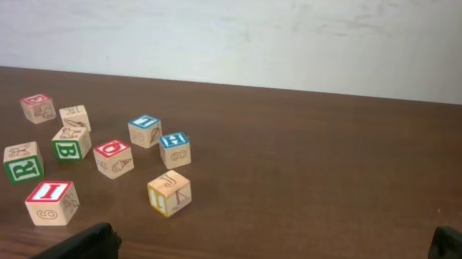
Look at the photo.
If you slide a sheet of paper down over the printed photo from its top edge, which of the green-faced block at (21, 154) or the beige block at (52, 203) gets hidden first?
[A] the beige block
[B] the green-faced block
B
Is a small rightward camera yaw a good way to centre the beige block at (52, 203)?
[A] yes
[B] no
B
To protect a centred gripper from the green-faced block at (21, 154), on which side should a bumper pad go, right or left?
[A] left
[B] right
A
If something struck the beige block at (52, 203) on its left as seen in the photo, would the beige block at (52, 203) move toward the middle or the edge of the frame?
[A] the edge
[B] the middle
B
